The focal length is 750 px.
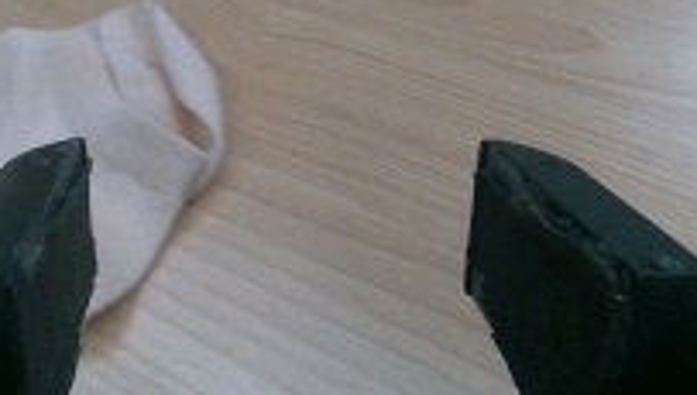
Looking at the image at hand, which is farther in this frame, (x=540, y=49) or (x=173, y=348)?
(x=540, y=49)

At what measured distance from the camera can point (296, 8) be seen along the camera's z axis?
25.2cm

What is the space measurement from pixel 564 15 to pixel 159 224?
14.8 cm

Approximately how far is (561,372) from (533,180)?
0.86 inches

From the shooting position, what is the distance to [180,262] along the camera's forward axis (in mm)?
194

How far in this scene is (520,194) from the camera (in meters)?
0.093

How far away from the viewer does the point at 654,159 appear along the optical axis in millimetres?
221

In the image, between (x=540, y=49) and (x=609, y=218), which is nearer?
(x=609, y=218)

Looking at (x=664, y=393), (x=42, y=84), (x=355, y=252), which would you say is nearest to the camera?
(x=664, y=393)

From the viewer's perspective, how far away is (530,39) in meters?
0.246

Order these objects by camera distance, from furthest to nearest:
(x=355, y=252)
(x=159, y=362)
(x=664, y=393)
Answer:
1. (x=355, y=252)
2. (x=159, y=362)
3. (x=664, y=393)

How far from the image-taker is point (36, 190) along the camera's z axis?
8.2 centimetres

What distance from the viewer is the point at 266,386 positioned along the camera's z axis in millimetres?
177

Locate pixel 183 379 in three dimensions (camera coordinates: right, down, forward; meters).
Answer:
(-0.040, 0.044, 0.177)

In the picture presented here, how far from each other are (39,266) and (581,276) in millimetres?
55

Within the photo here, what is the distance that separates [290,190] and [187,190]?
29 millimetres

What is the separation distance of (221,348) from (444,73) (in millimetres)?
111

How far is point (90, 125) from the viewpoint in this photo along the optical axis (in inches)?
8.64

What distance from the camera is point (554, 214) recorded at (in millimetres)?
88

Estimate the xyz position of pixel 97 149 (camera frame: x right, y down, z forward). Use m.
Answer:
(-0.075, -0.014, 0.214)

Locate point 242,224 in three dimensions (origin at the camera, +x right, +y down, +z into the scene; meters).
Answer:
(-0.029, 0.007, 0.202)

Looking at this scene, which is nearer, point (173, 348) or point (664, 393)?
point (664, 393)
